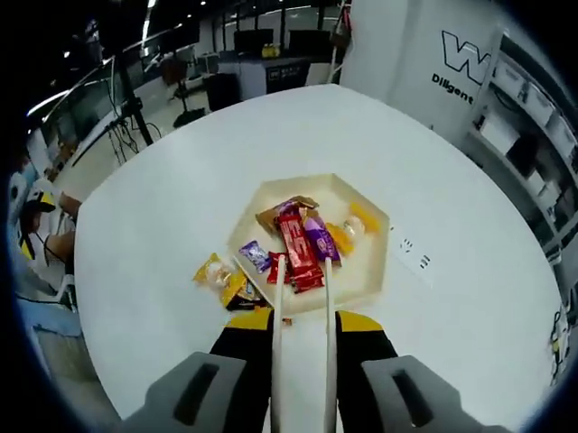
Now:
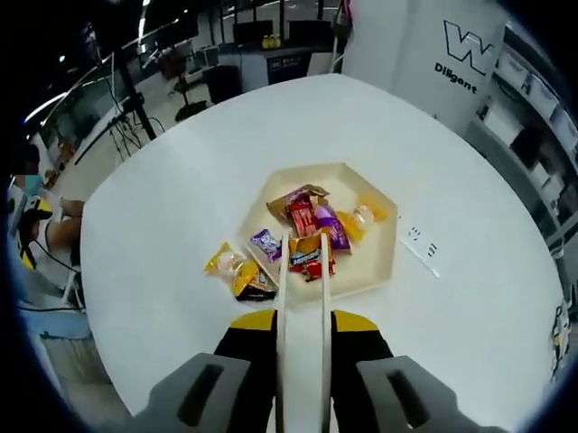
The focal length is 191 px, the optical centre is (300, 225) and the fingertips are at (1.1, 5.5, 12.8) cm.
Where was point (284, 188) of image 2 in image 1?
[273, 199]
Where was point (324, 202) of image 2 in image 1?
[314, 214]
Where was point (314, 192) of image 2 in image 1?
[304, 204]
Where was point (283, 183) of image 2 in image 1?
[272, 195]
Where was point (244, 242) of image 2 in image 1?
[232, 253]
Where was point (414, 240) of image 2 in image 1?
[407, 252]
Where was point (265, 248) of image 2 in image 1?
[253, 259]
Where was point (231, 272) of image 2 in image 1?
[219, 282]
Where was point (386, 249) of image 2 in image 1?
[377, 261]
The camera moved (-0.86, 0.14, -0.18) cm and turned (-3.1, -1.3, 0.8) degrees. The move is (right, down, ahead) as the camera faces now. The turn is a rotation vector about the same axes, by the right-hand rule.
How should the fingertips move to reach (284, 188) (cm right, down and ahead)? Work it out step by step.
Same point in image 1: (273, 199)
Lens distortion: small
Without the rotation = (273, 199) rotated by (3.1, 1.3, -0.8) degrees = (277, 189)
Disparity in x = 277 - 284 = -7 px, too small to triangulate
Estimated depth ≈ 28.9 cm
Right of the camera ≈ -2.6 cm
Down from the camera ≈ -5.8 cm
Offset = (right, down, depth) - fingertips = (-2.6, -5.8, 28.9) - (1.1, 5.5, 12.8) = (-3.7, -11.3, 16.1) cm
Is that point where the fingertips would close? no
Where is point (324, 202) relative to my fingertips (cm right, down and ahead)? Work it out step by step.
Same point in image 1: (314, 214)
Lens distortion: small
Without the rotation = (314, 214) rotated by (3.1, 1.3, -0.8) degrees = (318, 203)
Disparity in x = 318 - 324 = -6 px, too small to triangulate
Estimated depth ≈ 26.3 cm
Right of the camera = (x - centre x) * depth / focal length = (324 - 300) * 26.3 / 191 = 3.3 cm
Down from the camera = (y - centre y) * depth / focal length = (202 - 225) * 26.3 / 191 = -3.2 cm
Offset = (right, down, depth) - fingertips = (3.3, -3.2, 26.3) - (1.1, 5.5, 12.8) = (2.2, -8.7, 13.5) cm
Is that point where the fingertips would close? no
